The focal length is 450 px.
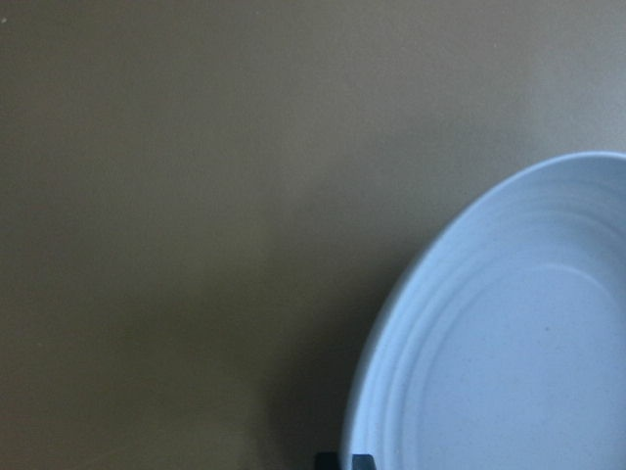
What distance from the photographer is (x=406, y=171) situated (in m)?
0.21

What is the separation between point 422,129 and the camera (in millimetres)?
214

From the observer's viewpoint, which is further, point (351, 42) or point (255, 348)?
point (351, 42)

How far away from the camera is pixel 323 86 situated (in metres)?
0.20

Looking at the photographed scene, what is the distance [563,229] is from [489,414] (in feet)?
0.28

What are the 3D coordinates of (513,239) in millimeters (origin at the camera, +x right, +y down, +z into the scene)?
(84, 1, 192)

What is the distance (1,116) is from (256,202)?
0.10 meters

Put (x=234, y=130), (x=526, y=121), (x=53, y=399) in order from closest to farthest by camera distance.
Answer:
1. (x=53, y=399)
2. (x=234, y=130)
3. (x=526, y=121)

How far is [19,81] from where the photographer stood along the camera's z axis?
16.7 centimetres

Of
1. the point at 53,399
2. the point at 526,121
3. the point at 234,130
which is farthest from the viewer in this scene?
the point at 526,121

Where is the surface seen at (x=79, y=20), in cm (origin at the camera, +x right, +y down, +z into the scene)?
(-9.1, -8.5, 17.6)

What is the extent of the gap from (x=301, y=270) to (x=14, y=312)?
4.14 inches

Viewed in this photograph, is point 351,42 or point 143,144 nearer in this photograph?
point 143,144

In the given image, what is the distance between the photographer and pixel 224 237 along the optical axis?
18.3 cm

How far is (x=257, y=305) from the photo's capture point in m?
0.18

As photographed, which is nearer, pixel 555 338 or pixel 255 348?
pixel 255 348

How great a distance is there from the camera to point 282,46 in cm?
19.9

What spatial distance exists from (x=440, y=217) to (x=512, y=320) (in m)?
0.05

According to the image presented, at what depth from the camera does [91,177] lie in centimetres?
17.1

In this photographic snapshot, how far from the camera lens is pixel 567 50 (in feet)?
0.81

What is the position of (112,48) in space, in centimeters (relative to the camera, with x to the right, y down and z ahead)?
(-7.9, -7.4, 17.9)

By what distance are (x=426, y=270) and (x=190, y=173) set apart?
10.0cm

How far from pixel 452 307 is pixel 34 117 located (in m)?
0.17
